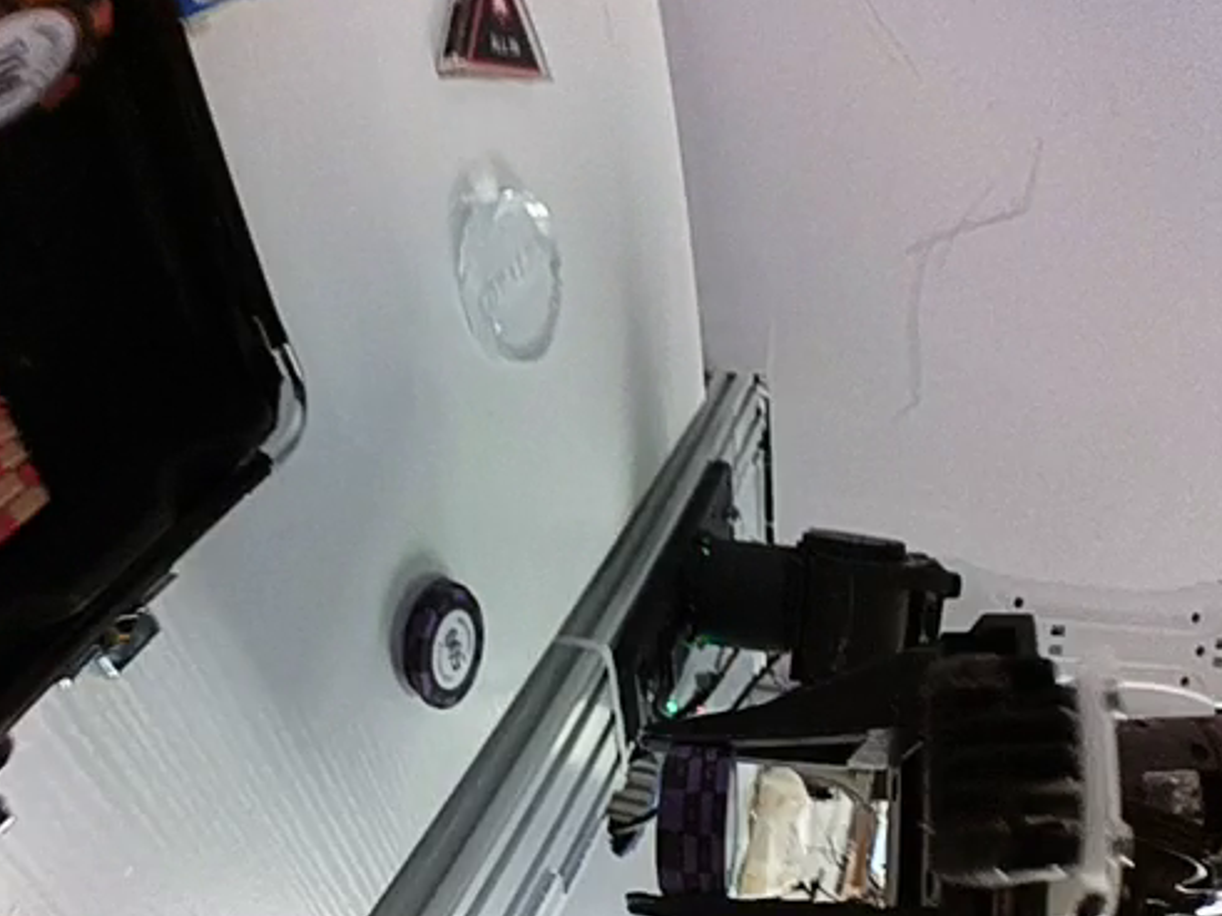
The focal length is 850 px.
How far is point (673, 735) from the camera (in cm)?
21.2
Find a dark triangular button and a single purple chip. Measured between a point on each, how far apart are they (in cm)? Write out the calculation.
Dark triangular button: at (496, 23), depth ~ 25.7 cm
Single purple chip: at (446, 640), depth ~ 27.1 cm
Gap in the image plane ~ 21.5 cm
Depth gap = 27.1 - 25.7 = 1.4 cm
Straight-line distance = sqrt(gap in the image plane**2 + depth gap**2) = sqrt(21.5**2 + 1.4**2) = 21.5 cm
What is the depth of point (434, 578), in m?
0.277
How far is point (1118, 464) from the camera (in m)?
0.489
